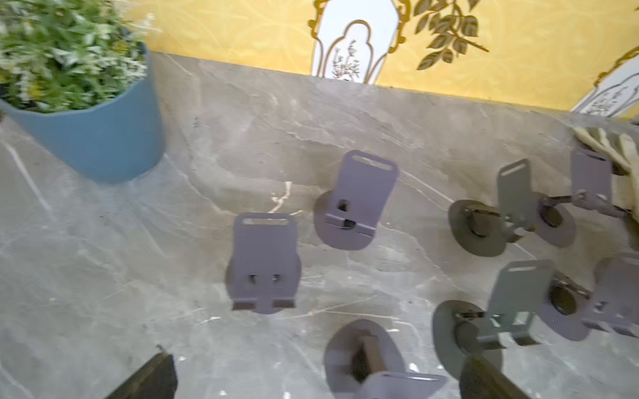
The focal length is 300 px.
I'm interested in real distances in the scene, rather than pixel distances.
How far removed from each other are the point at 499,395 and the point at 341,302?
0.265 metres

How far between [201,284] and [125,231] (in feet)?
0.348

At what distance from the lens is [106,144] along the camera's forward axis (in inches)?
11.31

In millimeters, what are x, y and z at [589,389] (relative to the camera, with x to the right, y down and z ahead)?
(303, 200, 335)

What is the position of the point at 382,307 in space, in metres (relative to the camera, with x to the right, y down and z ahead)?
(0.071, 0.115, 0.336)

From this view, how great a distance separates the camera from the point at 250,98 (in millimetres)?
461

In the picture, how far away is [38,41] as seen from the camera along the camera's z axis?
0.238 m

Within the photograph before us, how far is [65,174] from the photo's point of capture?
1.128 ft

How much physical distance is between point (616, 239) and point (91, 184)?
733 millimetres

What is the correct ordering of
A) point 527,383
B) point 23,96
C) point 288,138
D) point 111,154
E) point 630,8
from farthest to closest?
point 630,8
point 288,138
point 527,383
point 111,154
point 23,96

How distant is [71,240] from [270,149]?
9.86 inches

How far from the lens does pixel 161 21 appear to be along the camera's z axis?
0.455m

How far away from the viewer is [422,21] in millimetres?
476

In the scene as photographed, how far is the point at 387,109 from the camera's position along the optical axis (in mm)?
508

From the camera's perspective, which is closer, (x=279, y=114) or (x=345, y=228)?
(x=345, y=228)

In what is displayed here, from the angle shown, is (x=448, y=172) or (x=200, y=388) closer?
(x=200, y=388)

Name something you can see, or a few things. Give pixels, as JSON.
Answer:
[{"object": "opened stand", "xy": [379, 377]}]

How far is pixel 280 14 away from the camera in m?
0.456
